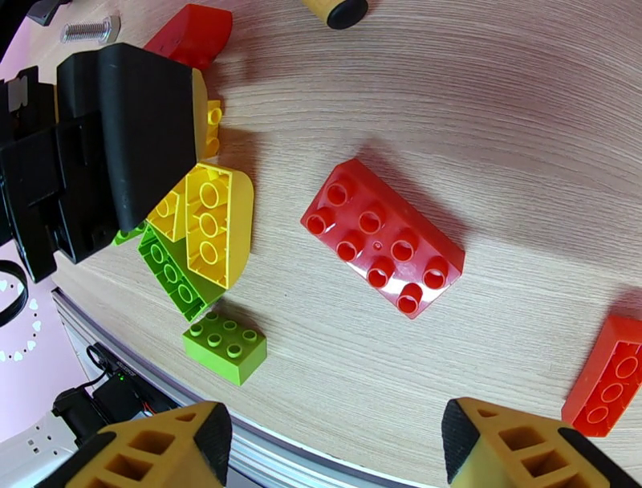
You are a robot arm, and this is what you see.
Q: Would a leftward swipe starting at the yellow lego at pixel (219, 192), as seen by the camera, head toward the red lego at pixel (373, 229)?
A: no
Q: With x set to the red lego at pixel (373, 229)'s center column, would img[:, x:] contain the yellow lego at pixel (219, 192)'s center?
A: no
